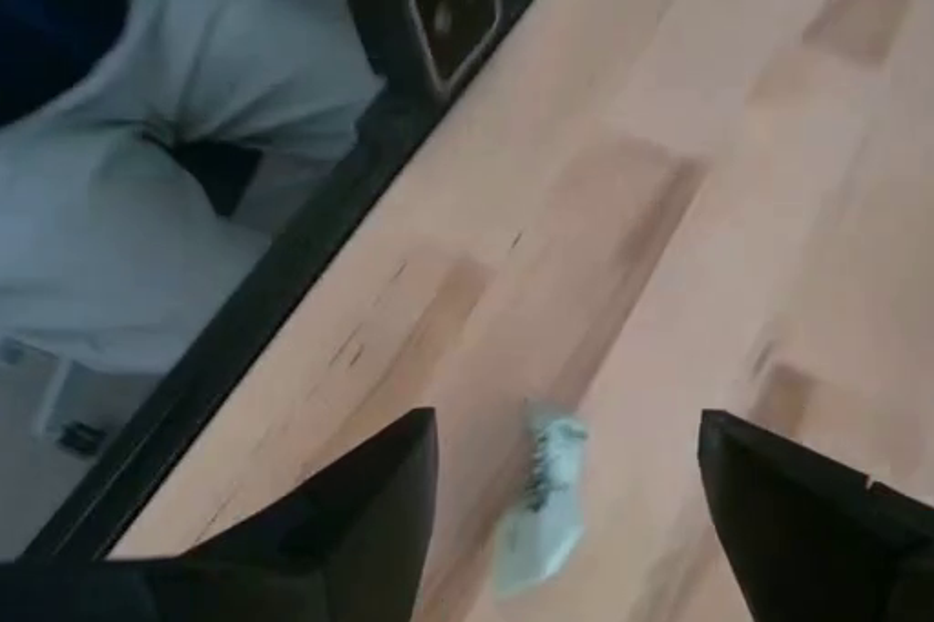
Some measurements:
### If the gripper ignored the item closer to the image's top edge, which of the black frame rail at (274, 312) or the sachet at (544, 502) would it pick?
The sachet.

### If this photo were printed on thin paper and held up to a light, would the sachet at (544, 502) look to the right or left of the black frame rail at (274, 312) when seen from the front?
Right.

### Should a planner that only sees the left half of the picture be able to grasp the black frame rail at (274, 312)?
Yes.

